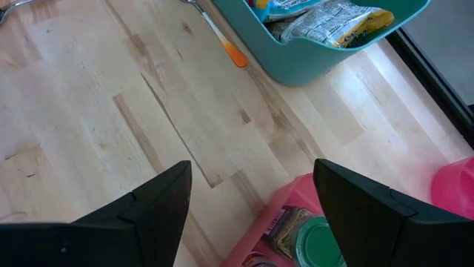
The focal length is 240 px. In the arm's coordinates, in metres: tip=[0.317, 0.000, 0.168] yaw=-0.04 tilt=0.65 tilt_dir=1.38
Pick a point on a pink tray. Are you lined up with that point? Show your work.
Pink tray: at (297, 193)
Spot straight below the gripper: (227, 190)
Error right in the picture ≈ 0.066 m
Error up in the picture ≈ -0.004 m
Picture right, in the arm's axes = (cos(yaw), sin(yaw)) = (cos(-0.04), sin(-0.04)) = (0.999, -0.040)
Picture up, in the arm's axes = (-sin(yaw), cos(yaw)) = (0.040, 0.999)
Move = error right * picture right + error up * picture up = 0.066 * (0.999, -0.040) + (-0.004) * (0.040, 0.999) = (0.066, -0.007) m
New position = tip + move = (0.317, 0.000) + (0.066, -0.007) = (0.383, -0.007) m
Distance to move = sqrt(0.066^2 + (-0.007)^2) = 0.066 m
Lined up (within 0.02 m)? 0.066 >= 0.02, so no
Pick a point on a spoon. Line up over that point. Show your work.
Spoon: at (238, 56)
Spot straight below the gripper: (227, 190)
Error right in the picture ≈ 0.011 m
Error up in the picture ≈ 0.176 m
Picture right, in the arm's axes = (cos(yaw), sin(yaw)) = (cos(-0.04), sin(-0.04)) = (0.999, -0.040)
Picture up, in the arm's axes = (-sin(yaw), cos(yaw)) = (0.040, 0.999)
Move = error right * picture right + error up * picture up = 0.011 * (0.999, -0.040) + 0.176 * (0.040, 0.999) = (0.018, 0.175) m
New position = tip + move = (0.317, 0.000) + (0.018, 0.175) = (0.335, 0.175) m
Distance to move = sqrt(0.018^2 + 0.175^2) = 0.176 m
Lined up already (within 0.02 m)? 0.176 >= 0.02, so no
